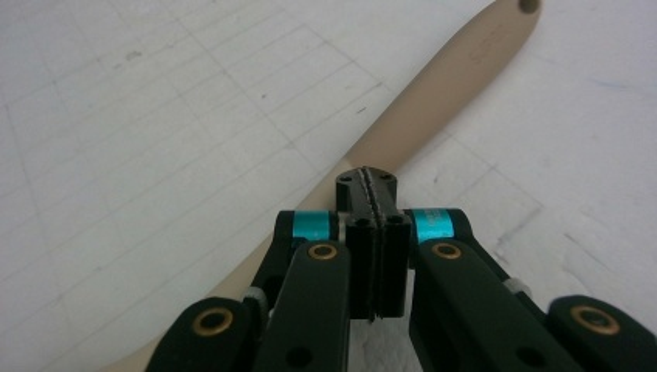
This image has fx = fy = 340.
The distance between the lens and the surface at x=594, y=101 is 5 inches.
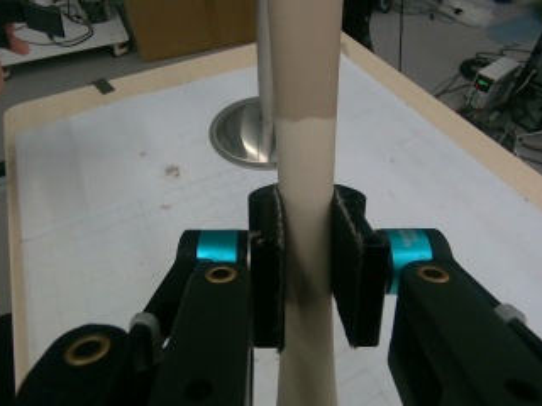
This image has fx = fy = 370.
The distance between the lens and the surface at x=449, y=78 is 70 inches.
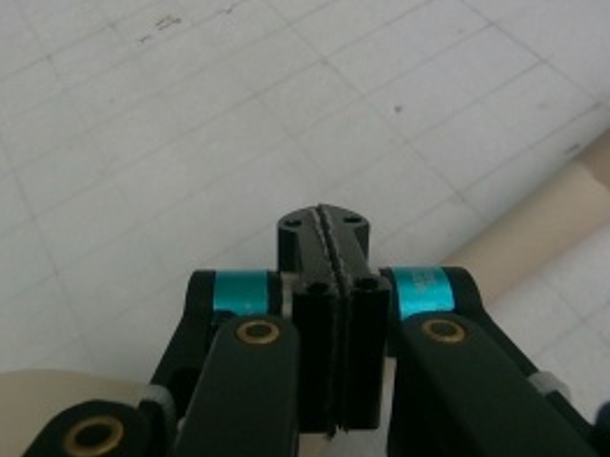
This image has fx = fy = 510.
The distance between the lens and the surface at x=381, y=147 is 5 inches.
